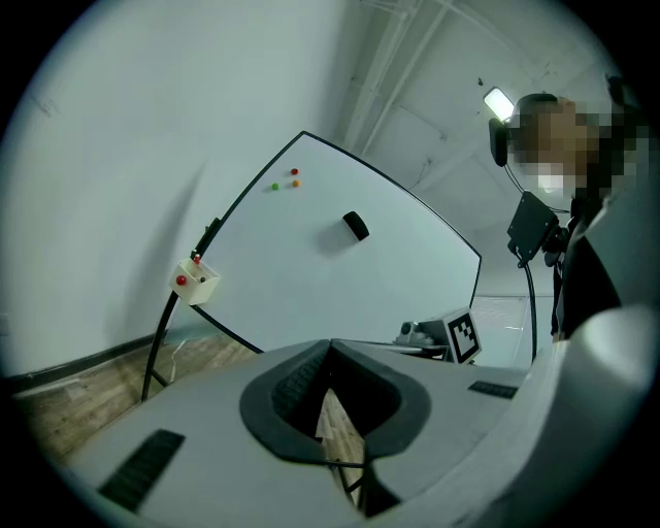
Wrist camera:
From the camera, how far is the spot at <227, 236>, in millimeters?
I'd estimate 499 millimeters.

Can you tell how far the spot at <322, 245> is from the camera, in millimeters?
Roughly 553 millimeters from the viewpoint.

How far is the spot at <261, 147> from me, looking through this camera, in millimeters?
About 1017 millimeters from the camera.

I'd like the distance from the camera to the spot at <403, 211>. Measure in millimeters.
639 millimeters, roughly.

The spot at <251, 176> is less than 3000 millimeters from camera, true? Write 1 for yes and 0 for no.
1

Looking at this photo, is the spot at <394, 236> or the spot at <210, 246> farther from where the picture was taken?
The spot at <394, 236>, I'd say.

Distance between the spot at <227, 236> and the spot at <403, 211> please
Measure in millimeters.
About 724 millimeters, straight-line.

